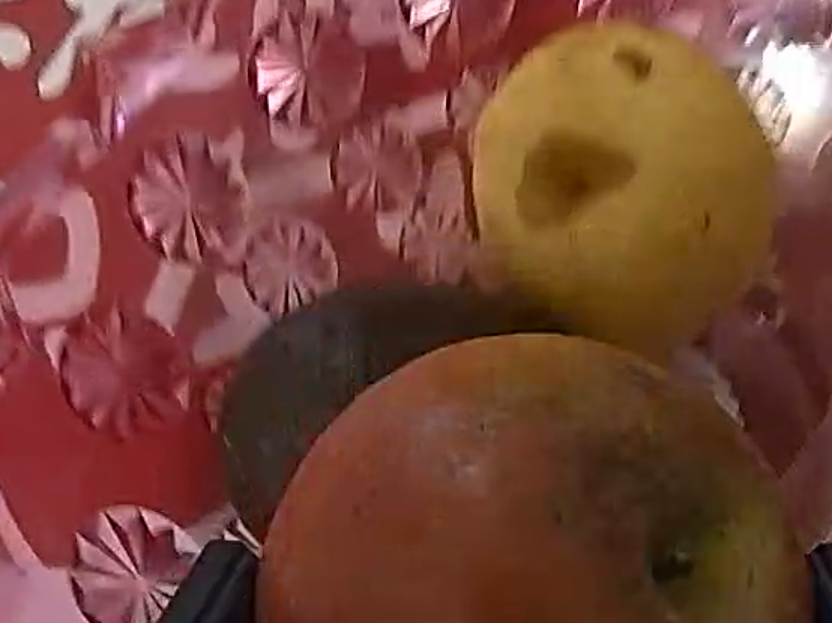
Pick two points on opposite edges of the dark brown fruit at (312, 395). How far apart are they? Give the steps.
Real size: about 5.6 cm
Edges: (222, 457), (475, 285)
Size in pixels = sqrt((475 - 222)^2 + (457 - 285)^2) = 306 px
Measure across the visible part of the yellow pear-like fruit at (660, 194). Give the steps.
Real size: about 6.8 cm
Edges: (472, 132), (774, 232)
Size in pixels = sqrt((774 - 472)^2 + (232 - 132)^2) = 318 px
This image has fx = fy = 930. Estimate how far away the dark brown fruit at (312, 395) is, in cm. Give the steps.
Depth = focal length * real size / size in pixels = 930 * 5.6 / 306 = 17.0 cm
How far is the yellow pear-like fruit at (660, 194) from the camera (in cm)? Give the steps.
Depth = focal length * real size / size in pixels = 930 * 6.8 / 318 = 19.9 cm
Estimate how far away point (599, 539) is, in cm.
8.8
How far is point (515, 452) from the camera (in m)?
0.09
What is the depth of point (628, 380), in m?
0.10
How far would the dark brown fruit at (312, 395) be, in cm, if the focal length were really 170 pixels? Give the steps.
Depth = focal length * real size / size in pixels = 170 * 5.6 / 306 = 3.1 cm
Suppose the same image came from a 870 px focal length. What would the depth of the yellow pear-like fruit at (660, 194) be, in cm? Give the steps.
Depth = focal length * real size / size in pixels = 870 * 6.8 / 318 = 18.6 cm
